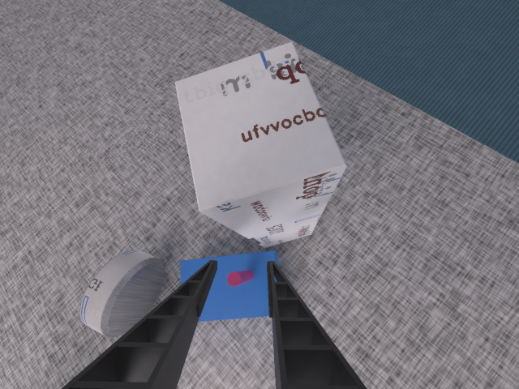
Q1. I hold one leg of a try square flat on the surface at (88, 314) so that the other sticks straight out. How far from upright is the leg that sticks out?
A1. approx. 27 deg

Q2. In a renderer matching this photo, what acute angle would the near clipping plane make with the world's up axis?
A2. approx. 71 deg

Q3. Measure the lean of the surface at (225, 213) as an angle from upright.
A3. approx. 0 deg

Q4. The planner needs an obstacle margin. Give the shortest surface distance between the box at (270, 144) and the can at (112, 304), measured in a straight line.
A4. approx. 0.12 meters

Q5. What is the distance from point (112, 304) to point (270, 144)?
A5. approx. 0.22 meters

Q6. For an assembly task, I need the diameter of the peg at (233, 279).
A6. approx. 0.01 meters

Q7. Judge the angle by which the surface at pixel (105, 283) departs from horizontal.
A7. approx. 16 deg

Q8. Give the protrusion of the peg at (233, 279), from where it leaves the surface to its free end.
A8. approx. 0.06 meters

